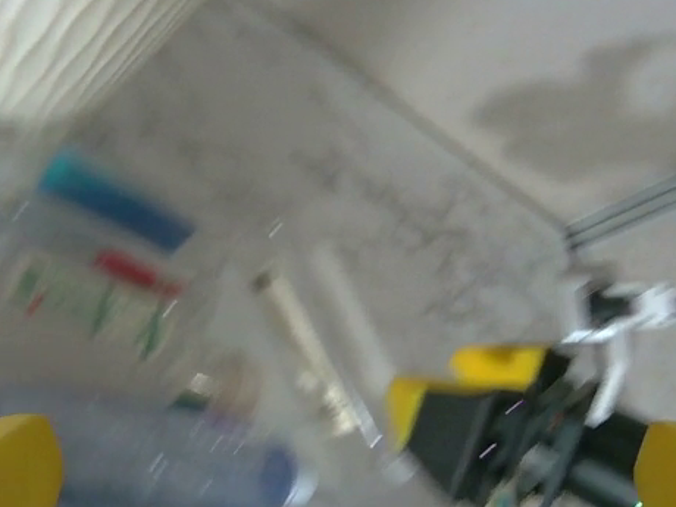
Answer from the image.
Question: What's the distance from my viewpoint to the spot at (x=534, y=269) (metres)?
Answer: 0.790 metres

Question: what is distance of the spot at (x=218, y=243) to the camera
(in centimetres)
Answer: 42.0 centimetres

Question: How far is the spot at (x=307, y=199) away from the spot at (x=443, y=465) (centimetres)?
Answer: 29.2 centimetres

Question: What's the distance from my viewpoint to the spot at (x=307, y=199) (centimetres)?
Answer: 51.3 centimetres

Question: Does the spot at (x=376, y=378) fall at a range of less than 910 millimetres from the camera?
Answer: yes

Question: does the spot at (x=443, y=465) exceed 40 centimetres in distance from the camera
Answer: no

